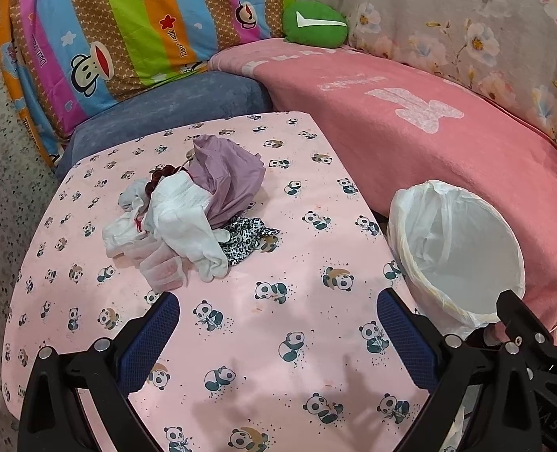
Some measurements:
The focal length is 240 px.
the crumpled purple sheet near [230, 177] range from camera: 26 cm
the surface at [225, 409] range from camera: 17 cm
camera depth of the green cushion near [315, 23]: 90 cm
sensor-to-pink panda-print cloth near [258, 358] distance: 21 cm
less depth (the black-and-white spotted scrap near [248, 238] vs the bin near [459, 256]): the black-and-white spotted scrap
